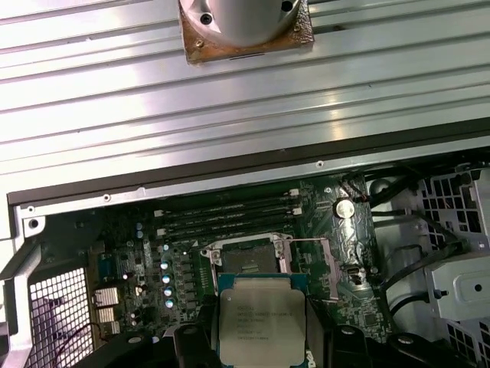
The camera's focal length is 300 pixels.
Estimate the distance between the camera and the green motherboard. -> 336 millimeters
